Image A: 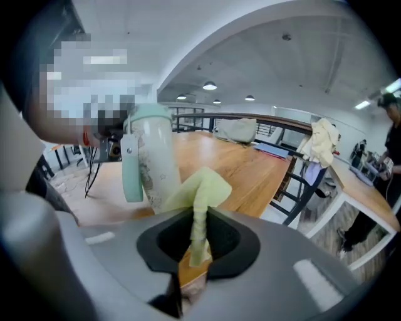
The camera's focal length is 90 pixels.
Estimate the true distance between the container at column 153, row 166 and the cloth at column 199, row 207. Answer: 0.082 meters
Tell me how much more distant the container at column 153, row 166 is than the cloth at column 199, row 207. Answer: 0.031 meters
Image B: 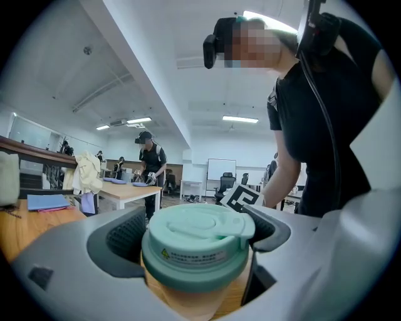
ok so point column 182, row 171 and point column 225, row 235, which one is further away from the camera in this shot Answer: Point column 182, row 171
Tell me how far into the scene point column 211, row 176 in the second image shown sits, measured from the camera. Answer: 3.953 meters
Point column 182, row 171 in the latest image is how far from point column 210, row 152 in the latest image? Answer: 1.476 meters
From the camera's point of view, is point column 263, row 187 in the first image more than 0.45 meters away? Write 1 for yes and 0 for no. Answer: 0
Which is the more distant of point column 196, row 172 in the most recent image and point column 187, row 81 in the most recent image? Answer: Point column 196, row 172 in the most recent image
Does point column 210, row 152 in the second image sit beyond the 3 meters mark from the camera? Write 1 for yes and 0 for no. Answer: 1
